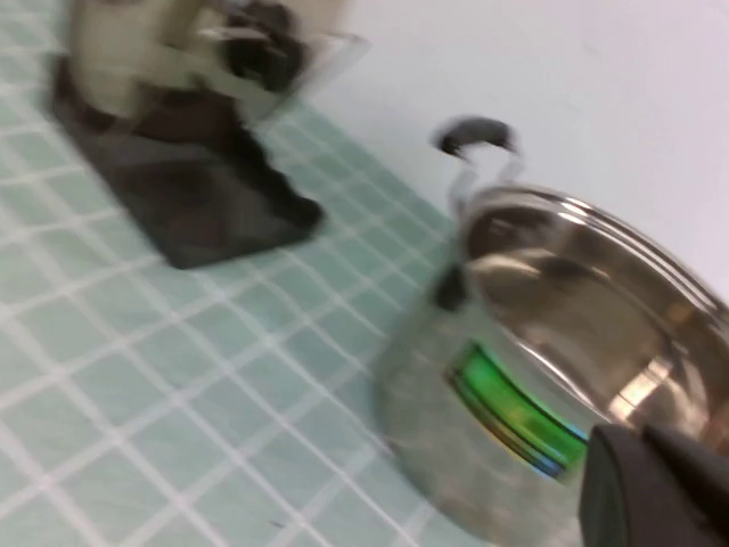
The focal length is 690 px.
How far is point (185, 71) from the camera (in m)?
0.44
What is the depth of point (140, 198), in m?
0.46
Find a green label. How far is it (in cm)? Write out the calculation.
Location: (540, 438)
Endpoints: (455, 365), (573, 464)
Size in pixels = sqrt((573 - 455)^2 + (464 - 365)^2) = 154 px
Actual size ≈ 7.6 cm
Depth = focal length * actual size / size in pixels = 690 * 7.6 / 154 = 34.1 cm
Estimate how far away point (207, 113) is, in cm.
49.2
